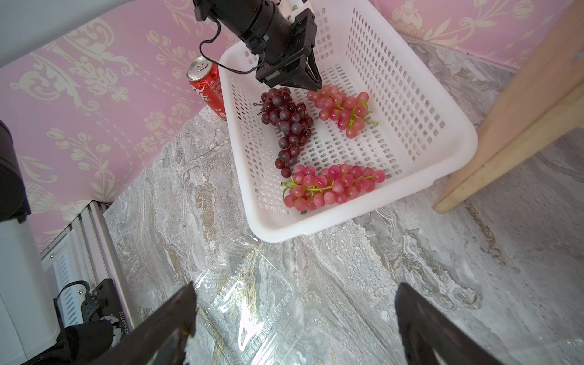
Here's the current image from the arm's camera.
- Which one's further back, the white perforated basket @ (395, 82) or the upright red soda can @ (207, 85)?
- The upright red soda can lies farther out.
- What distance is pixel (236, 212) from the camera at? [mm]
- I'd say 381 mm.
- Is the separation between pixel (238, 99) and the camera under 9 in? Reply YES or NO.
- NO
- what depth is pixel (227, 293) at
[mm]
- It's 334 mm away.
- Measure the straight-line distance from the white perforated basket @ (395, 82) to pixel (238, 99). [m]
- Looks like 0.252 m.
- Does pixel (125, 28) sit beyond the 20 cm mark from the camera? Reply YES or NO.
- YES
